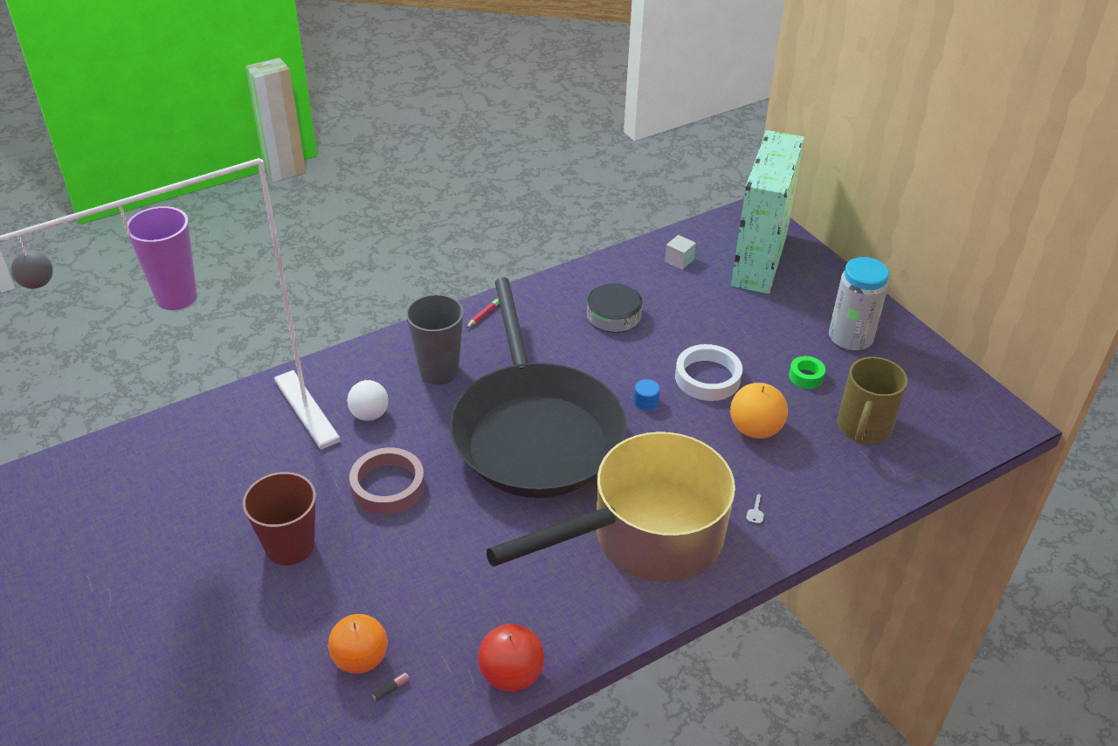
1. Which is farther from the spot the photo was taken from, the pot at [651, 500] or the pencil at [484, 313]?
the pencil
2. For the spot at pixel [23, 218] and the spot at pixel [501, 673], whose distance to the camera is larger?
the spot at pixel [23, 218]
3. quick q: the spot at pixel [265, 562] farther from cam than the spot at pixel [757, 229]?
no
